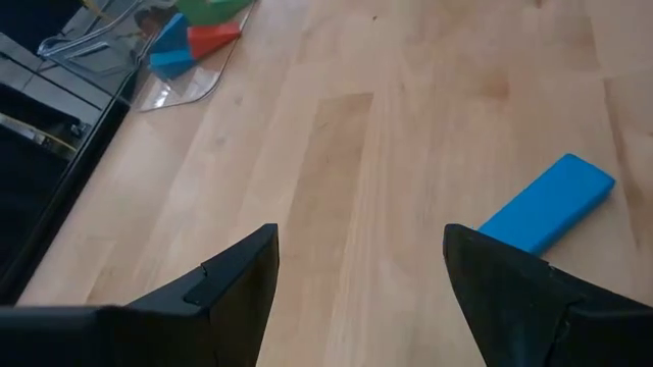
How far the fingers are from the short blue block at pixel 529,224? Round it. 10cm
